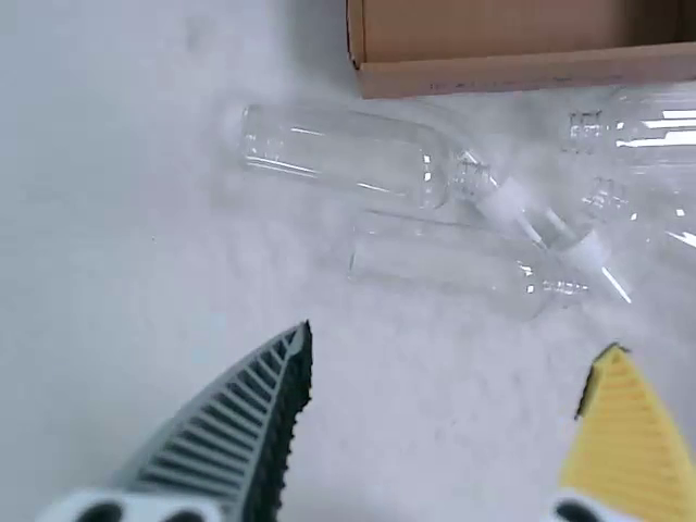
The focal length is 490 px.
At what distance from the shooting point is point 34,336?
0.274 m

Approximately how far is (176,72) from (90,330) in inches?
5.78

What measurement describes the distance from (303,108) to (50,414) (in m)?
0.221

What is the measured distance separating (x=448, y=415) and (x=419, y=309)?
5.9 cm

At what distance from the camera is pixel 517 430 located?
0.261 metres

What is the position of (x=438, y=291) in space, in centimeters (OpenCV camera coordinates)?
(4.7, 1.5, 25.8)

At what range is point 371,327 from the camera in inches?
10.31

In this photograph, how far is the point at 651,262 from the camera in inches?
9.78

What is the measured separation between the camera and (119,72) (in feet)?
0.839

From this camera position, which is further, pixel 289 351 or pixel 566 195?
pixel 566 195

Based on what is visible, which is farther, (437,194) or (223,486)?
(437,194)

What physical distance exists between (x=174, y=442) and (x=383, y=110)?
20.4 cm

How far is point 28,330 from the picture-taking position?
274 millimetres

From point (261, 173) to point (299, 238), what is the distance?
0.130ft

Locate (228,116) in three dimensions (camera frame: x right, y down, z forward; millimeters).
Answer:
(-63, -76, 255)

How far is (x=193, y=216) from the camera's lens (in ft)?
0.865

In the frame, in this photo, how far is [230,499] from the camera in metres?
0.078

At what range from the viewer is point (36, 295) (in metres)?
0.272

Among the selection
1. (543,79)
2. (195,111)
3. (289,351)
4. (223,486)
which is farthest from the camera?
(195,111)

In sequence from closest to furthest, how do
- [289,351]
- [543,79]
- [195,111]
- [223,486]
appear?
1. [223,486]
2. [289,351]
3. [543,79]
4. [195,111]

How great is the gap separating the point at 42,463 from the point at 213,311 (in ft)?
0.441

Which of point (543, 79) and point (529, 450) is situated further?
point (529, 450)

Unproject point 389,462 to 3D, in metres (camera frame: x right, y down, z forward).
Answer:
(0.022, 0.108, 0.266)
